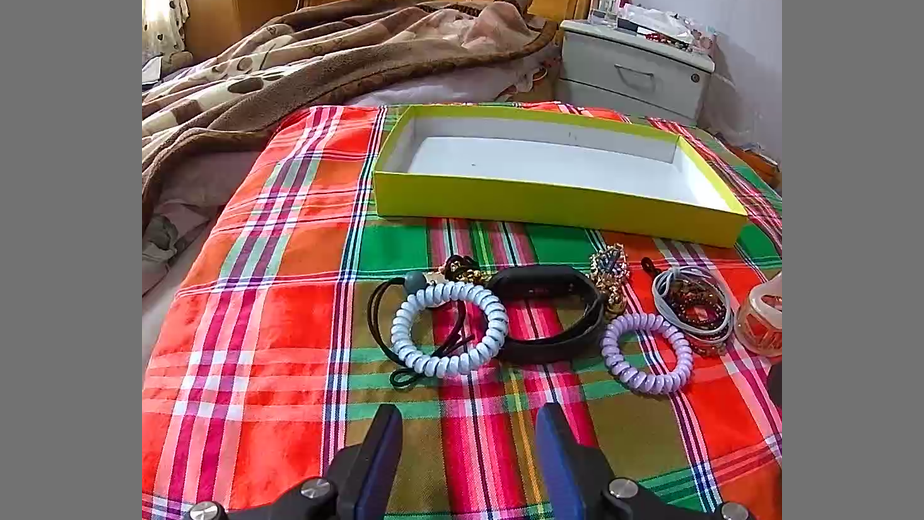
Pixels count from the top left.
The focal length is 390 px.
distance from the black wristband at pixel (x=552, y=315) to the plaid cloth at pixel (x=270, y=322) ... 0.151 m
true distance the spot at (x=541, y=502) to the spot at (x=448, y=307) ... 0.109 m
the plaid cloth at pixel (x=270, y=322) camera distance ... 0.188 m
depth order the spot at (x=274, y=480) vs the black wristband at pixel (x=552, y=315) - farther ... the black wristband at pixel (x=552, y=315)
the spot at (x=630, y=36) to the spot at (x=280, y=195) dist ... 0.911 m
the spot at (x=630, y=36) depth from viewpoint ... 0.788 m
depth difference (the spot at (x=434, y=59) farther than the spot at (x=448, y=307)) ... 0.456 m
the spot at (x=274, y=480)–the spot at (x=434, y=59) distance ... 0.708 m
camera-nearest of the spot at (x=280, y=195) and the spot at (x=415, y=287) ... the spot at (x=415, y=287)
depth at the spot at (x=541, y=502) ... 0.126 m
